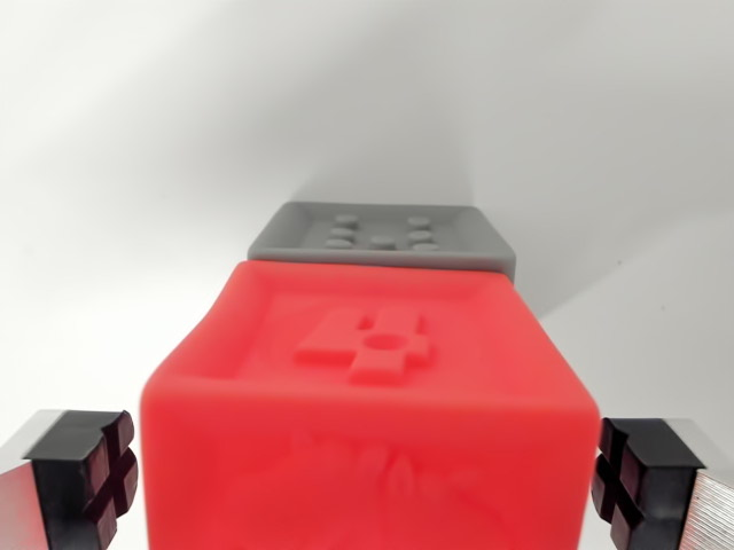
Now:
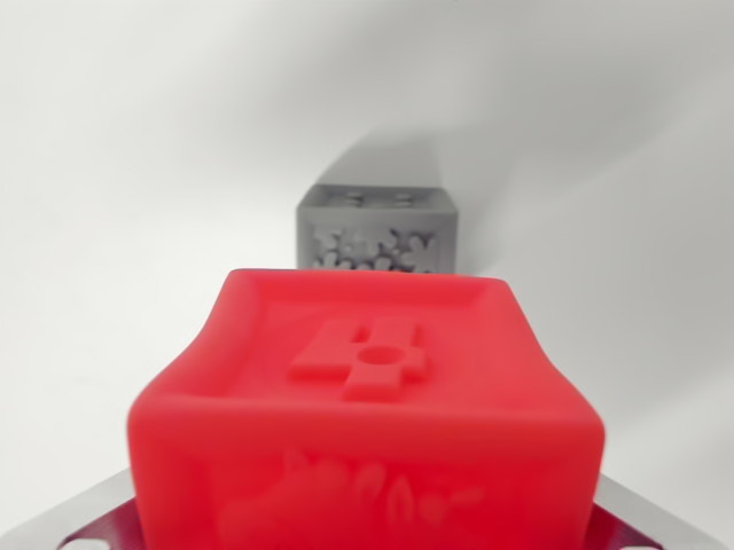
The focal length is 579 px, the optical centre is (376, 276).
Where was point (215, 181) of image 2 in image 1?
[142, 199]
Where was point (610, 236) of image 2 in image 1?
[715, 275]
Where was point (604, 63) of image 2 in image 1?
[718, 23]
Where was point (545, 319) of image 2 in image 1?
[617, 390]
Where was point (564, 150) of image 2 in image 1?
[654, 152]
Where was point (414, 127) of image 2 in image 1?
[434, 119]
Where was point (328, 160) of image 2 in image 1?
[307, 169]
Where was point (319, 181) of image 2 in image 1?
[293, 199]
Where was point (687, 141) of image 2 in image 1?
out of view
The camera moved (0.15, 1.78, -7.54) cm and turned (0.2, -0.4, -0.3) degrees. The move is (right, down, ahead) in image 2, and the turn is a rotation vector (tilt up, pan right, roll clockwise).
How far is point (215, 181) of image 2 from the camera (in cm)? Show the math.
Same point in image 1: (142, 199)
Lens distortion: small
Corrected for the turn = (142, 199) rotated by (-0.2, 0.4, 0.3) degrees = (147, 200)
Disparity in x = 147 - 215 = -68 px
Pixels from centre = 147 - 376 = -229 px
Depth = (focal length * move right - pixels from centre * move ahead) / disparity = (579 * 0.15 - (-229) * (-7.54)) / (-68) = (86.85 - 1726.66) / (-68) = -1639.81 / (-68) = 24.1 cm
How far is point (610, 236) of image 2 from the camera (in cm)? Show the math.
Same point in image 1: (715, 275)
Lens distortion: small
Corrected for the turn = (715, 275) rotated by (-0.2, 0.4, 0.3) degrees = (720, 279)
Disparity in x = 720 - 610 = 110 px
Pixels from centre = 720 - 376 = 344 px
Depth = (focal length * move right - pixels from centre * move ahead) / disparity = (579 * 0.15 - 344 * (-7.54)) / 110 = (86.85 - (-2593.76)) / 110 = 2680.61 / 110 = 24.4 cm
